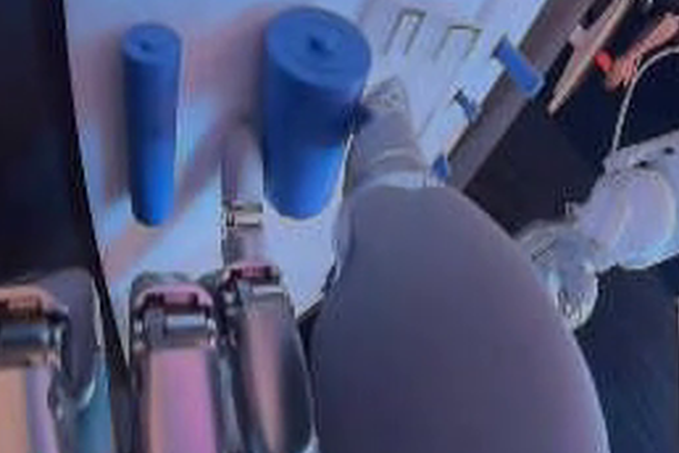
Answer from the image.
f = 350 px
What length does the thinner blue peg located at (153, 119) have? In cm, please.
4.7 centimetres
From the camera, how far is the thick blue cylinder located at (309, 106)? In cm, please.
10.5 centimetres
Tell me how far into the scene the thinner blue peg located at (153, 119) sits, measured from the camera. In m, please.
0.080 metres
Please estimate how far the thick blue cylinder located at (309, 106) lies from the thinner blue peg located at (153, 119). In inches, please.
1.8 inches
